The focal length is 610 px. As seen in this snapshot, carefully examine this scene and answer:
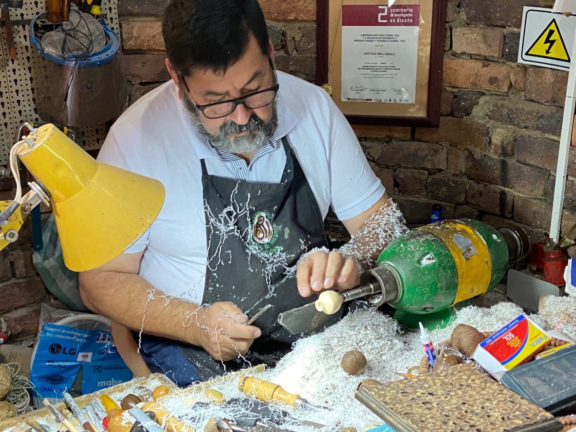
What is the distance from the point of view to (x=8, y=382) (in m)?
1.46

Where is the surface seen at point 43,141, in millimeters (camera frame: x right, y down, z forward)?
(-264, -81, 665)

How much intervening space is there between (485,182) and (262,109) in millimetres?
771

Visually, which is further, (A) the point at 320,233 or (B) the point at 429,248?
(A) the point at 320,233

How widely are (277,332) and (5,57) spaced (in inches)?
35.6

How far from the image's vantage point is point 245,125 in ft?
4.20

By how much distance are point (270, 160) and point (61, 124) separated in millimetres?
518

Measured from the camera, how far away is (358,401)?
3.14ft

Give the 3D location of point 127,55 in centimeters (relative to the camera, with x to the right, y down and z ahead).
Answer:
(-43, -43, 163)

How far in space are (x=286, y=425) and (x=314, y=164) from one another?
0.71 meters

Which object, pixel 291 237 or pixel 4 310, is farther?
pixel 4 310

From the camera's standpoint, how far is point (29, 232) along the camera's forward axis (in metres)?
1.62

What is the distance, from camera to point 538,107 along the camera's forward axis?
155 cm

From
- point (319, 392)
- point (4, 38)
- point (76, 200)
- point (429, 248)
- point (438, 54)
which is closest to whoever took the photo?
point (76, 200)

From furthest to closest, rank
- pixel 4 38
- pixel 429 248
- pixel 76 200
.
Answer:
pixel 4 38 > pixel 429 248 > pixel 76 200

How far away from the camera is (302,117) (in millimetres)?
1468

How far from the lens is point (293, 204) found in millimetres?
1400

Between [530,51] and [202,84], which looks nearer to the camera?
[202,84]

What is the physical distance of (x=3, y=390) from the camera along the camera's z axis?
1.45m

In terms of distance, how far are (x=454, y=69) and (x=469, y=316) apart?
0.84m

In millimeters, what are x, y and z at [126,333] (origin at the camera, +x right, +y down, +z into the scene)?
(-384, 278, 1457)

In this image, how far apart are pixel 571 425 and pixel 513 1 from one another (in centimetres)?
113

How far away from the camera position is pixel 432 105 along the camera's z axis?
1.78 metres
